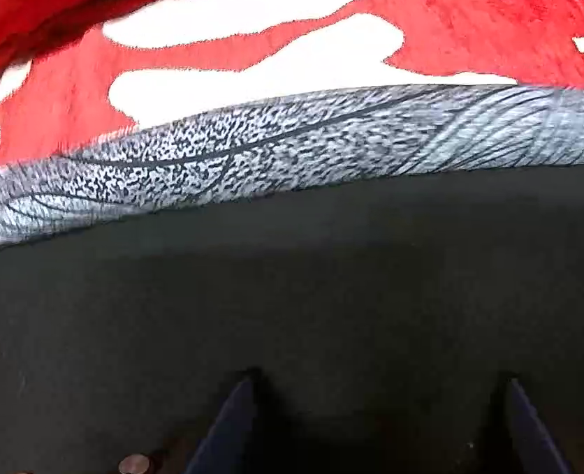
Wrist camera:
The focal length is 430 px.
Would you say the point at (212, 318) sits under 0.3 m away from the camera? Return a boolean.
true
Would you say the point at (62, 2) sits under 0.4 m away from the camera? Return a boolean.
true
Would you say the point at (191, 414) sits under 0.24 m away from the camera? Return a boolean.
true
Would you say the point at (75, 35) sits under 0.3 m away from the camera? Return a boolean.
true
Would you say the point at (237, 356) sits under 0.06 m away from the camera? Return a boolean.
false
